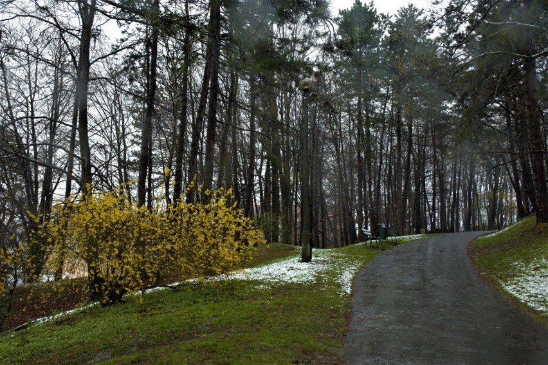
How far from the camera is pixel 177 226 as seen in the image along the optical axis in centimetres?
750

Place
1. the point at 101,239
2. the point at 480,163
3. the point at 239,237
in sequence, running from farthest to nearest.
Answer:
the point at 480,163, the point at 239,237, the point at 101,239

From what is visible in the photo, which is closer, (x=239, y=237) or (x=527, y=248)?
(x=239, y=237)

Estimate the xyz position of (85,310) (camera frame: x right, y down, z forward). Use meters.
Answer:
(-3.79, 2.58, 7.57)

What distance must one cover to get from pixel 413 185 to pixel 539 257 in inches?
1199

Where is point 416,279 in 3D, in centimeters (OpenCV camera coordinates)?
(349, 238, 923)

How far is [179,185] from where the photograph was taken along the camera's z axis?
443 inches

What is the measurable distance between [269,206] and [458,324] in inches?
781

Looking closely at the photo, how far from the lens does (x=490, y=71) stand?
12258 millimetres

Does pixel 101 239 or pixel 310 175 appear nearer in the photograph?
pixel 101 239

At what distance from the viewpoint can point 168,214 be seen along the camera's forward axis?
7574 millimetres

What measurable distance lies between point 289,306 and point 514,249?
9.16 m

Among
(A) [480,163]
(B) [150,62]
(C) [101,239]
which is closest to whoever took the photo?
(C) [101,239]

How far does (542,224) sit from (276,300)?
10.8 meters

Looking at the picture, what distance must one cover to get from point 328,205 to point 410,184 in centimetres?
850

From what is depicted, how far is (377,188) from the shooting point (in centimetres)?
2838

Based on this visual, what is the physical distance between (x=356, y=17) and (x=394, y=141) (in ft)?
41.3

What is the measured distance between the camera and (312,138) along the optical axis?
61.4ft

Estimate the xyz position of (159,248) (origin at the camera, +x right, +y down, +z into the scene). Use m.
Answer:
(-2.20, 1.27, 7.21)

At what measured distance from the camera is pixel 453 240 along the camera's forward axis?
19.2 meters

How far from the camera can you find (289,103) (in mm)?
19641

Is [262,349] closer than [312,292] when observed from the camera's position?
Yes

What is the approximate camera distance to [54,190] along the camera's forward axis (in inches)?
610
